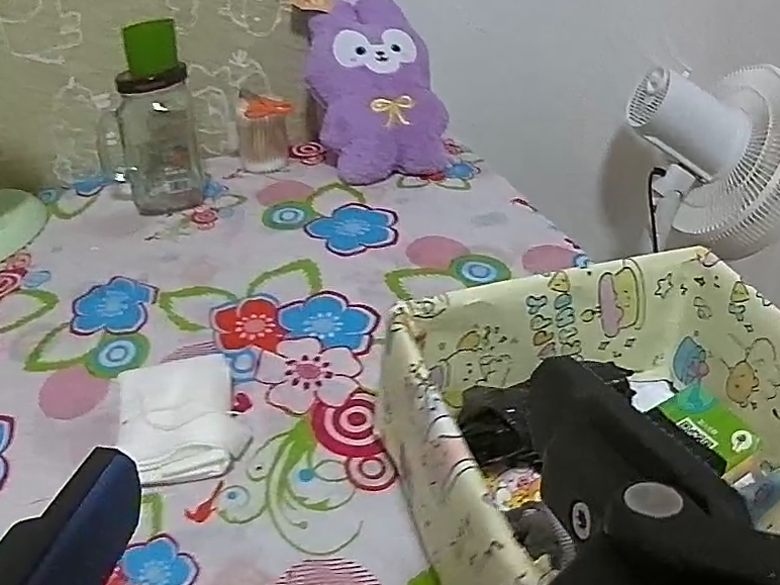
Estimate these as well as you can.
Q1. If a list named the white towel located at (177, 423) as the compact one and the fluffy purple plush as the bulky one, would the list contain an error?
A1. No

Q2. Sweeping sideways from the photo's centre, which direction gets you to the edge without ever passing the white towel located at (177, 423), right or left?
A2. Right

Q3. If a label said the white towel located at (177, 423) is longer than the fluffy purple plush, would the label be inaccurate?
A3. Yes

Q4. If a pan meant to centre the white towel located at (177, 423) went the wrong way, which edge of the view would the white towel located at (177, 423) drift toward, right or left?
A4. Left

